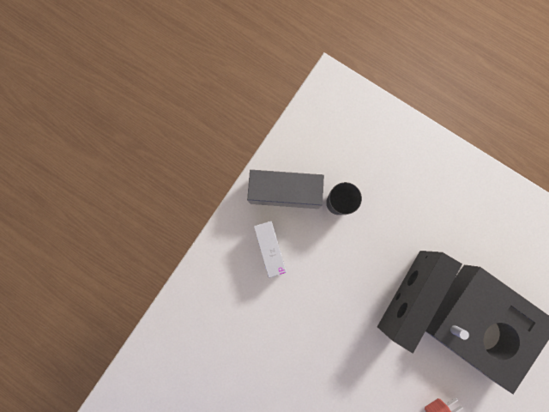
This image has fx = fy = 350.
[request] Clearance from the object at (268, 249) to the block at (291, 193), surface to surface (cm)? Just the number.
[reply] 2.7
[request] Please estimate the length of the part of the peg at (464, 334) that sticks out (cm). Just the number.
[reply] 2.7
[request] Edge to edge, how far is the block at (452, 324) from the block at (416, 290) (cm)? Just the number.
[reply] 2.8
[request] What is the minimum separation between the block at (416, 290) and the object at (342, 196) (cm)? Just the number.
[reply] 12.7
